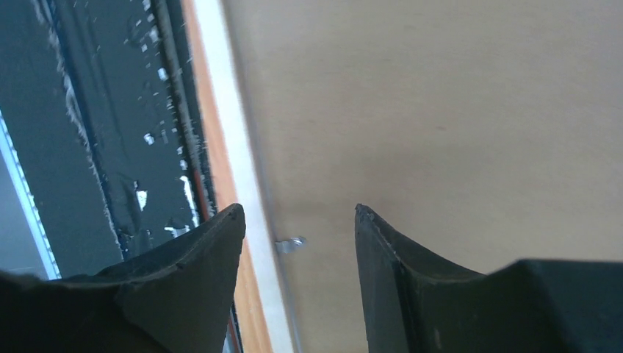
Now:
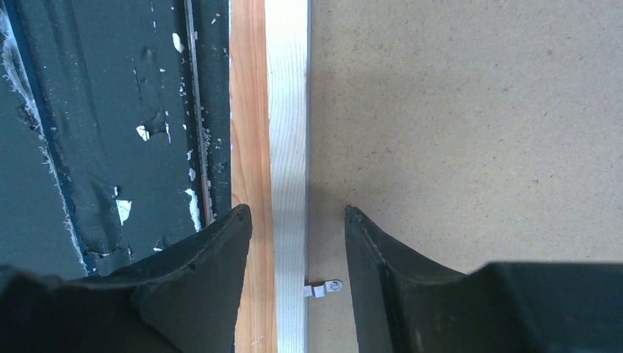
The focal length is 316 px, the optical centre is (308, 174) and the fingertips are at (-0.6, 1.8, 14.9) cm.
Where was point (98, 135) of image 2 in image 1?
[121, 144]
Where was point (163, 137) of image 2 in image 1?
[162, 140]
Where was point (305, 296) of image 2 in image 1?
[275, 252]
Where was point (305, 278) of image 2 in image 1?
[273, 237]
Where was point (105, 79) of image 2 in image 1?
[123, 105]
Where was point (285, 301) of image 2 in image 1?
[260, 258]
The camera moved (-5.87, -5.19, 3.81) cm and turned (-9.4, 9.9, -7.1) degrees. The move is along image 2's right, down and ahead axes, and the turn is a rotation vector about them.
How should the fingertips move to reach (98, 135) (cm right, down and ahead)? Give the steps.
Match in image 1: (121, 144)
Lens distortion: small
Without the rotation = (121, 144) rotated by (9.4, -9.9, 7.1) degrees = (38, 51)
Parallax in y = 51 - 135 = -84 px
Pixels from centre = 51 - 174 = -123 px
Depth = (focal length * move down - pixels from centre * move ahead) / parallax = (316 * (-5.19) - (-123) * 3.81) / (-84) = (-1640.04 - (-468.63)) / (-84) = -1171.41 / (-84) = 13.9 cm
Right of the camera: about -9.4 cm
Down from the camera: about -1.7 cm
Offset = (right, down, depth) - fingertips = (-9.4, -1.7, 13.9) - (-0.6, 1.8, 14.9) = (-8.8, -3.5, -1.0) cm
Would closing now pinch that exact spot? no
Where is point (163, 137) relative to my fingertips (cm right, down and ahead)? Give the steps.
Match in image 1: (162, 140)
Lens distortion: small
Without the rotation = (162, 140) rotated by (9.4, -9.9, 7.1) degrees = (91, 55)
Parallax in y = 55 - 137 = -82 px
Pixels from centre = 55 - 174 = -119 px
Depth = (focal length * move down - pixels from centre * move ahead) / parallax = (316 * (-5.19) - (-119) * 3.81) / (-82) = (-1640.04 - (-453.39)) / (-82) = -1186.65 / (-82) = 14.5 cm
Right of the camera = (x - centre x) * depth / focal length = (163 - 308) * 14.5 / 316 = -6.7 cm
Down from the camera = (y - centre y) * depth / focal length = (137 - 174) * 14.5 / 316 = -1.7 cm
Offset = (right, down, depth) - fingertips = (-6.7, -1.7, 14.5) - (-0.6, 1.8, 14.9) = (-6.1, -3.5, -0.4) cm
Would closing now pinch that exact spot? no
